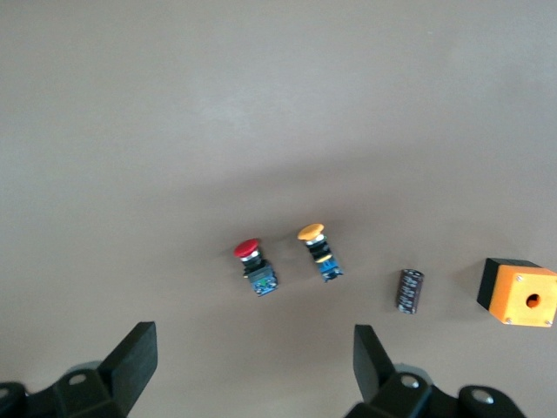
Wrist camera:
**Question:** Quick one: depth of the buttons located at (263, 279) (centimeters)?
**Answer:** Around 48.6 centimeters.

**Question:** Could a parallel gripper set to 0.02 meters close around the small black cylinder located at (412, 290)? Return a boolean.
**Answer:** False

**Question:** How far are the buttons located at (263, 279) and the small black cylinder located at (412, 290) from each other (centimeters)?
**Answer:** Around 22.0 centimeters.

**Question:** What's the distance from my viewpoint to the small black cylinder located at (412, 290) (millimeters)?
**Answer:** Around 495 millimeters.

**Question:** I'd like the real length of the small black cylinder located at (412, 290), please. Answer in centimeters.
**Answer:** Around 6.7 centimeters.

